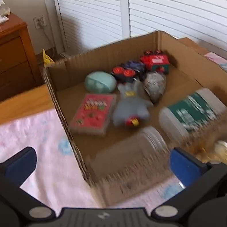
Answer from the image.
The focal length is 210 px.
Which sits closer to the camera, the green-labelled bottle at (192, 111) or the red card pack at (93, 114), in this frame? The green-labelled bottle.
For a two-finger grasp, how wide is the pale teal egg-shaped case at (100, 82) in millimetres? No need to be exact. 51mm.
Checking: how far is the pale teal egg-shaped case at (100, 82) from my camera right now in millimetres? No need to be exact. 318mm.
